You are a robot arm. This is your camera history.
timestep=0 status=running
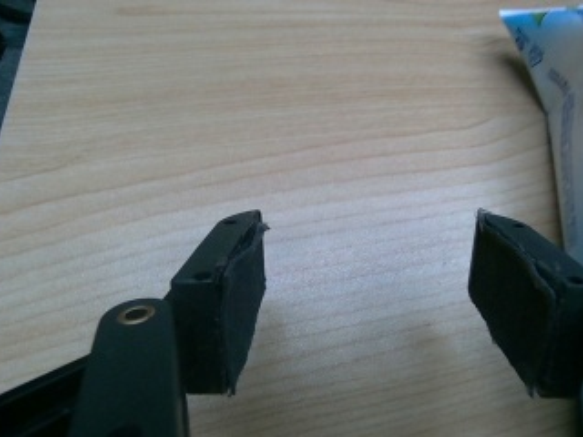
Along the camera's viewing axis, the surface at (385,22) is 19.2 centimeters out.
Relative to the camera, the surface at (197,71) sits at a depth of 17.3 centimeters.
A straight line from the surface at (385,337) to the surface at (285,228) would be 4.8 centimeters long.
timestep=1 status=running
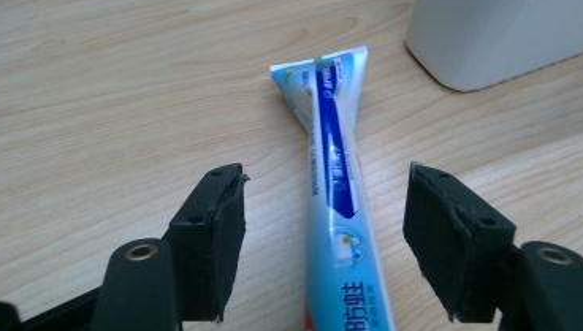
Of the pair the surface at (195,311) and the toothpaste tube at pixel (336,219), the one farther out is the toothpaste tube at pixel (336,219).
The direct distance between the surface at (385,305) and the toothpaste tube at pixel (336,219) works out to 3.4 centimeters.
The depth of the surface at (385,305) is 11.4 centimeters.
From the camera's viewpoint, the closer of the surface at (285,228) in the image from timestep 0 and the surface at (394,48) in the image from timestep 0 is the surface at (285,228) in the image from timestep 0.
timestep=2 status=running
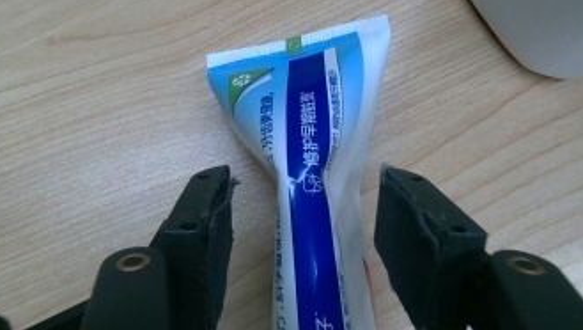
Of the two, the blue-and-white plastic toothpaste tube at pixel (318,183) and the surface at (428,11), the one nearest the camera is the blue-and-white plastic toothpaste tube at pixel (318,183).
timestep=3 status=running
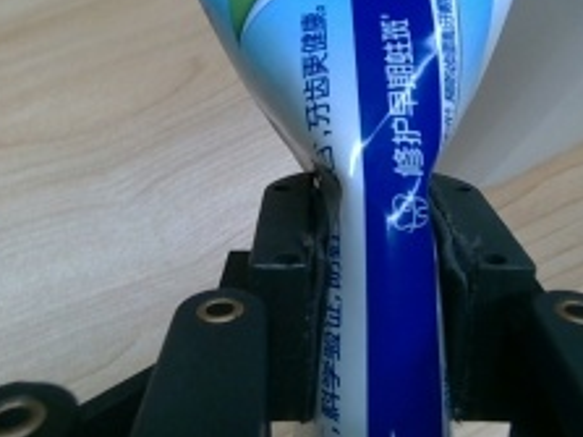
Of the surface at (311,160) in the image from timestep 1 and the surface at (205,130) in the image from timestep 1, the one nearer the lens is the surface at (311,160) in the image from timestep 1.
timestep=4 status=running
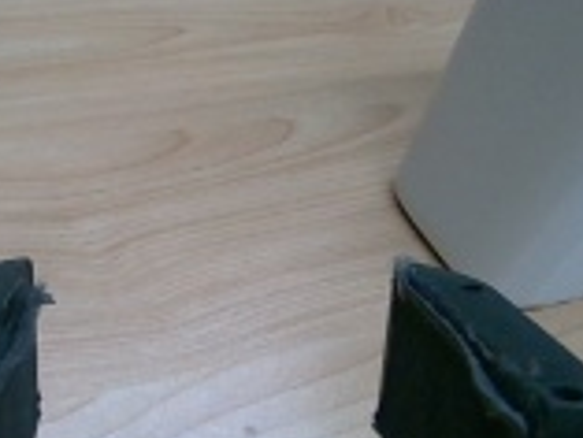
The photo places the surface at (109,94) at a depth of 29.0 centimeters.
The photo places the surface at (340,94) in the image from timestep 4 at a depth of 32.8 centimeters.
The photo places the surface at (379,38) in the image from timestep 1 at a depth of 25.5 centimeters.
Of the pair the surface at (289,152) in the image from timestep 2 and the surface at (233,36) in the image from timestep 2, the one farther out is the surface at (233,36) in the image from timestep 2.
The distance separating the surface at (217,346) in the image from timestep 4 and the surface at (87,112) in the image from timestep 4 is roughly 10.4 centimeters.
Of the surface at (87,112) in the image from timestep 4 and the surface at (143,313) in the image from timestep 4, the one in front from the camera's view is the surface at (143,313) in the image from timestep 4.
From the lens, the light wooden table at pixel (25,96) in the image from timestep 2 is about 14.1 centimeters away.
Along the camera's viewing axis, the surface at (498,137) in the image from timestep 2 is 14.0 centimeters out.
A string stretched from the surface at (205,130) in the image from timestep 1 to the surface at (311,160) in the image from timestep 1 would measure 8.4 centimeters.
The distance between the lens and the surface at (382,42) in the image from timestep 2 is 11.5 centimeters.
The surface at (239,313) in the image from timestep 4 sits 23.7 centimeters from the camera.
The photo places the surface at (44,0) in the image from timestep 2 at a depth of 15.3 centimeters.
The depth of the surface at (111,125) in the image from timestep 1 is 20.8 centimeters.
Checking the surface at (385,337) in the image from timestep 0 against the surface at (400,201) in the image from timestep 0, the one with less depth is the surface at (385,337) in the image from timestep 0.
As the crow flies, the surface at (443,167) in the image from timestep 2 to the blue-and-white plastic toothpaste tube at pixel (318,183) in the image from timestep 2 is 6.2 centimeters.
